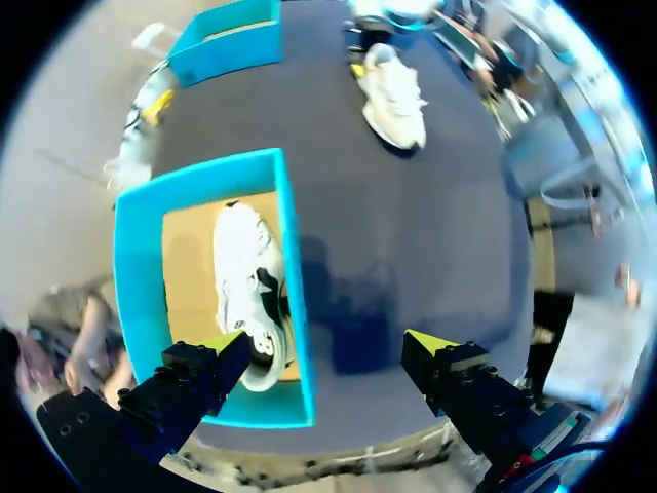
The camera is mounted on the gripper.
* **camera-nearest of pixel (340, 273) and pixel (450, 90):** pixel (340, 273)
* **pixel (162, 256) camera depth:** 0.36 m
* **estimated depth of pixel (182, 264):** 0.36 m
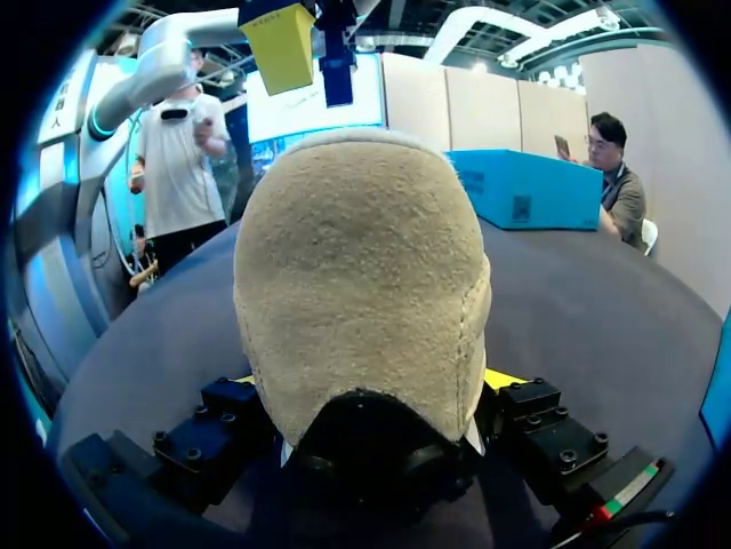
* **camera-nearest of pixel (519, 191) and pixel (563, 154):** pixel (519, 191)
* **pixel (503, 145) camera depth:** 1.90 m
* **estimated depth of pixel (476, 87):** 1.63 m
